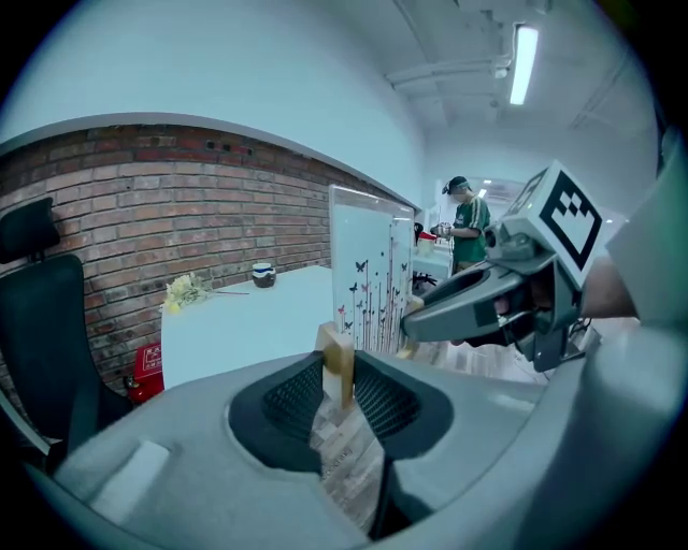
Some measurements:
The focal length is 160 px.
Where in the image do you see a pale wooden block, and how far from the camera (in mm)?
x=338, y=361, 101 millimeters
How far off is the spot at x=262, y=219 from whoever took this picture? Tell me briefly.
Roughly 775 millimeters from the viewpoint.
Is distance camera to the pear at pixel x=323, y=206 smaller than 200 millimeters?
I can't spot any pear.
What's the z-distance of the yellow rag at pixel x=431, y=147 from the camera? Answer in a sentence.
I can't find the yellow rag in this picture.
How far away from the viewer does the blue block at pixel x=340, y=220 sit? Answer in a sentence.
The camera can't see the blue block from here.
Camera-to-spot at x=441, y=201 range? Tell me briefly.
Estimated at 2663 millimeters.
